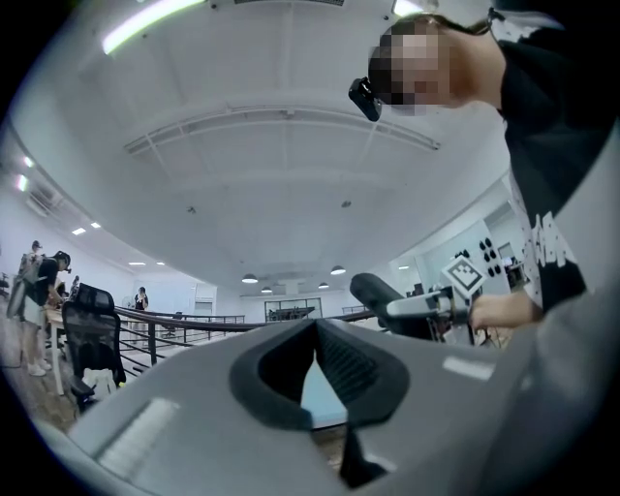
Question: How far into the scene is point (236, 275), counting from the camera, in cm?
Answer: 620.1 centimeters

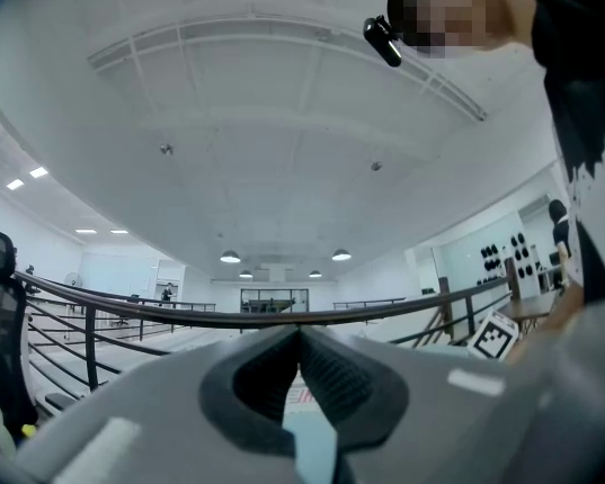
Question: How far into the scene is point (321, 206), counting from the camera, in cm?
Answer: 434.4 centimeters

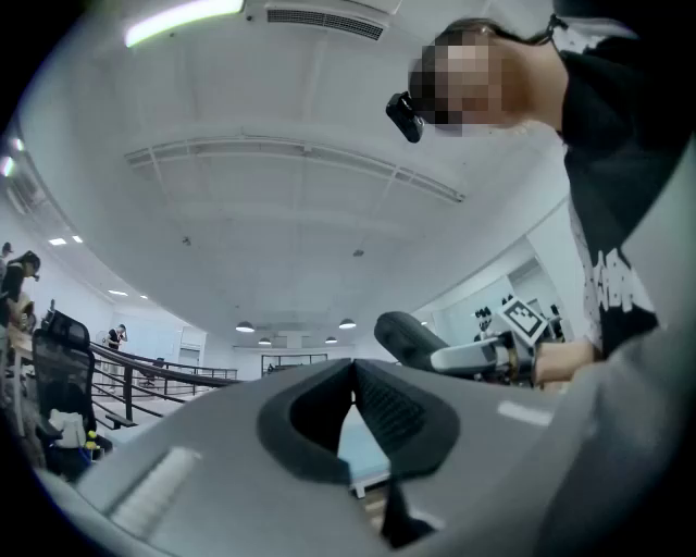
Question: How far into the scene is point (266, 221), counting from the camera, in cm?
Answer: 286.1 centimeters

